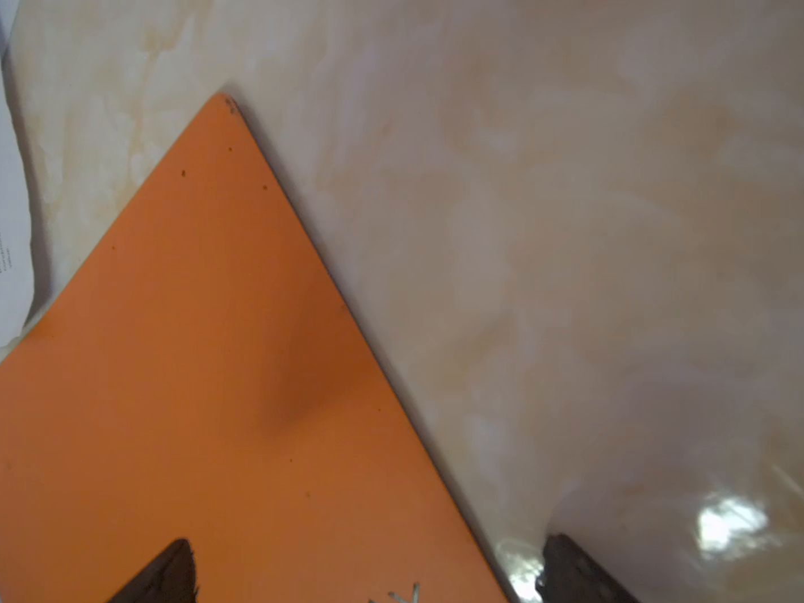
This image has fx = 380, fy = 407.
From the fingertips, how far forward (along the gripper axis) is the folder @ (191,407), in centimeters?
About 5.0 cm
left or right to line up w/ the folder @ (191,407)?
Left
